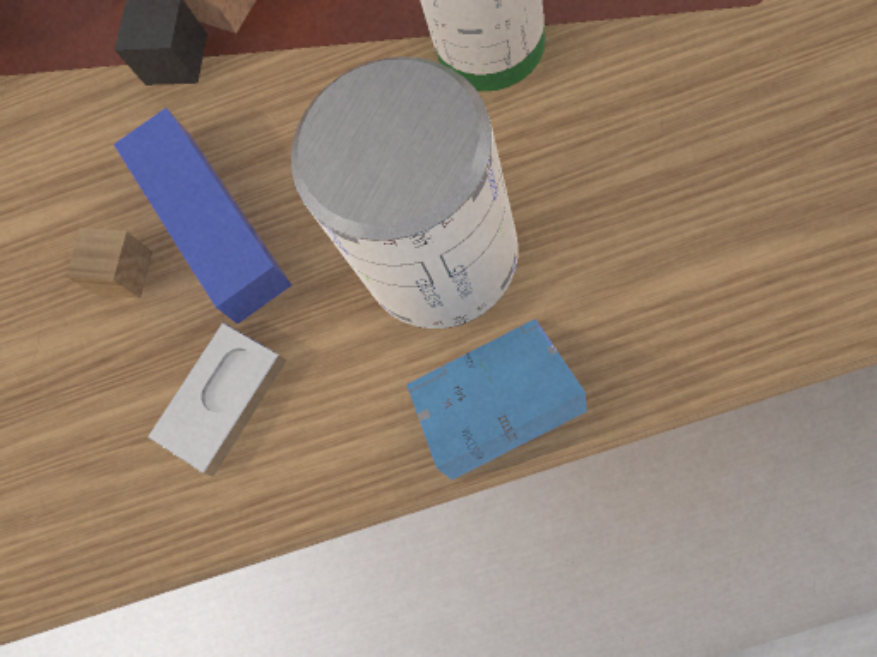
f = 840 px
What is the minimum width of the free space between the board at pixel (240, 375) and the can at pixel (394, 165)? 51 mm
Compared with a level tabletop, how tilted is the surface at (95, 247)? 0 degrees
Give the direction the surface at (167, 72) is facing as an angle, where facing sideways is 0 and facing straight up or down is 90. 0 degrees
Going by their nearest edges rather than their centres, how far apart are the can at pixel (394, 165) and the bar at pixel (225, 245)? 38 mm
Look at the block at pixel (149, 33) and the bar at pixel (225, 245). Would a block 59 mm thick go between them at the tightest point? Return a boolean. False
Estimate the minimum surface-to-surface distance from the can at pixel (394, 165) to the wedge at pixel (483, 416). 12 mm
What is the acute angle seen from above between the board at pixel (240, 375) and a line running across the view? 59 degrees
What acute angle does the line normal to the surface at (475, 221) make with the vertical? 90 degrees
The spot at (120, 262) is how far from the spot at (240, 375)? 82 mm
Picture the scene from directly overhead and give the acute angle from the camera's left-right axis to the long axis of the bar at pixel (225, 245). 55 degrees
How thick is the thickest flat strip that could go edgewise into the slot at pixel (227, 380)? 17 mm
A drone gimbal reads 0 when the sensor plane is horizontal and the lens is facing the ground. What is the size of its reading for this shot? 21 degrees
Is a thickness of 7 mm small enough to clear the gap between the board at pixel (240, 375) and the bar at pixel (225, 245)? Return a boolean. False
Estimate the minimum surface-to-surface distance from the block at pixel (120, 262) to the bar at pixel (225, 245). 17 mm
